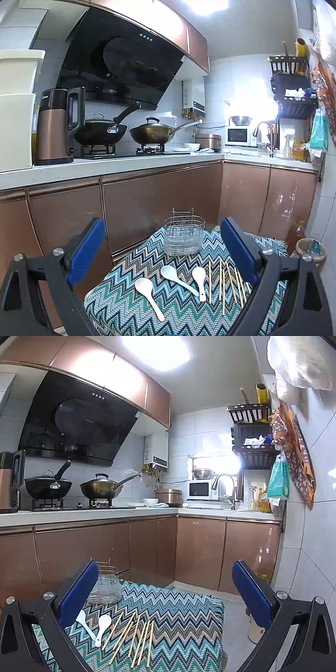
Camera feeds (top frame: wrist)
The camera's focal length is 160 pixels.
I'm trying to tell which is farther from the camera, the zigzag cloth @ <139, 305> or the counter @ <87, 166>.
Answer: counter
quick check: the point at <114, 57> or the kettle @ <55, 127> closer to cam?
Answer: kettle @ <55, 127>
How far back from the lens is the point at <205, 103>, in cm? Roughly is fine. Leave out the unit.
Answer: 203
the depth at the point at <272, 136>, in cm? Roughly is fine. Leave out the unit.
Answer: 147
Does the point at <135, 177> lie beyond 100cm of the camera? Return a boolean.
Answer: false
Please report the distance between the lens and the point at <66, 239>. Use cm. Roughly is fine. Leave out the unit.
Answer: 41
